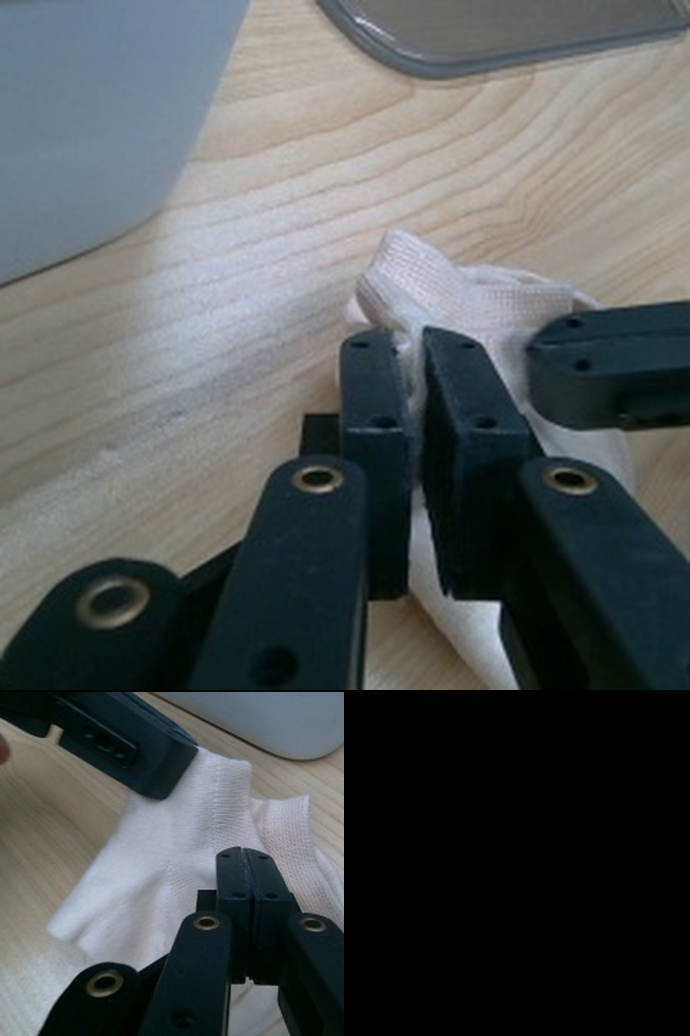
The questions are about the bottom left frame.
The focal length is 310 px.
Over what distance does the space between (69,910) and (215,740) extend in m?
0.14

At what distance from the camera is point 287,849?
0.10 m

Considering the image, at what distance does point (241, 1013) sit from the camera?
3.74 inches

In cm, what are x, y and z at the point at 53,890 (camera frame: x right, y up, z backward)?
(-5.5, -1.2, -15.5)

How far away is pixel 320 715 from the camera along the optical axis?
0.447 feet

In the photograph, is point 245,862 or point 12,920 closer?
point 245,862

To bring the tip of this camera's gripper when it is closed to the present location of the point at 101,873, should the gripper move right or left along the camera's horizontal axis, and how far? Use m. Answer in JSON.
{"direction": "left", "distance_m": 0.047}

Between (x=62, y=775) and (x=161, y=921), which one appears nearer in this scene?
(x=161, y=921)

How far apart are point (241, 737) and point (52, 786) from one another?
4.45 inches

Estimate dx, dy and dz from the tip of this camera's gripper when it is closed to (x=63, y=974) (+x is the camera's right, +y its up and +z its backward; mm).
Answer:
(-68, -39, -24)

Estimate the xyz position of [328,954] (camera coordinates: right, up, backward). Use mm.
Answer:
(29, -17, -54)

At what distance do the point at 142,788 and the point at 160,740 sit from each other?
0.02 m

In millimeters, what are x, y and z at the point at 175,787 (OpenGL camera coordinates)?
(2, 26, -107)

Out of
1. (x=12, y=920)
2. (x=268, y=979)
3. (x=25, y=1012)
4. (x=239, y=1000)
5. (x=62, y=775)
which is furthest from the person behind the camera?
(x=62, y=775)

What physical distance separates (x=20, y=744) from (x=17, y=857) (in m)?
0.09

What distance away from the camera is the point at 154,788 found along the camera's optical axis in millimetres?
110

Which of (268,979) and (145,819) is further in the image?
(145,819)

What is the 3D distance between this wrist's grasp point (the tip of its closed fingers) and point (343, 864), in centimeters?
6.0

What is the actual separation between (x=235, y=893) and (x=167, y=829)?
4.4cm

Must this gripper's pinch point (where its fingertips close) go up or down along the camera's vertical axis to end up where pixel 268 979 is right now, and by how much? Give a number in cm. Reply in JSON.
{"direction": "down", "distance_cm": 2.1}

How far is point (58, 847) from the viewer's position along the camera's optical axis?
16.7cm

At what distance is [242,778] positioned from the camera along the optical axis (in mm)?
99

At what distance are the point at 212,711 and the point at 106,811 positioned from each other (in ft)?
0.28

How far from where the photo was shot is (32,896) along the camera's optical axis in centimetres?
15.5

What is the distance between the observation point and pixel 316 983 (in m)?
0.05

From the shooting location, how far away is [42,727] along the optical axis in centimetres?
9.5

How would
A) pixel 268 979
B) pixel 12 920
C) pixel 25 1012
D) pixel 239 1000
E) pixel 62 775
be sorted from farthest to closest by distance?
pixel 62 775, pixel 12 920, pixel 25 1012, pixel 239 1000, pixel 268 979
